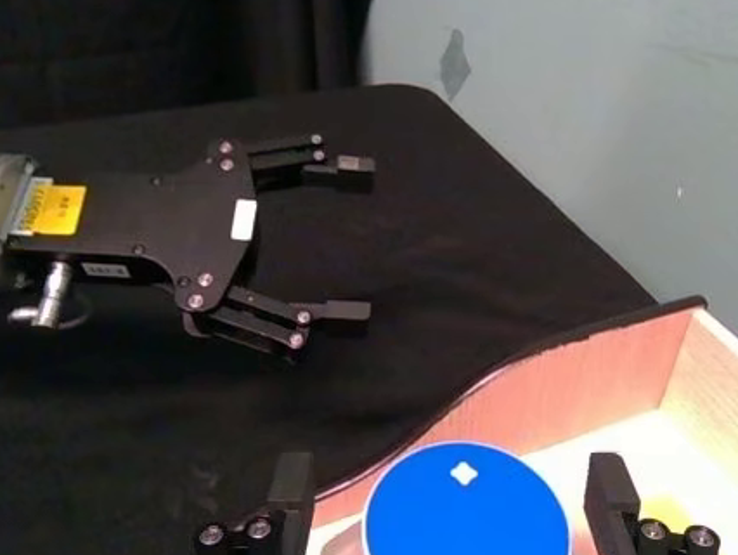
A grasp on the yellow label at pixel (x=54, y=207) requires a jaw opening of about 22 mm.
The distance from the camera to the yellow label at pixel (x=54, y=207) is 280 mm.
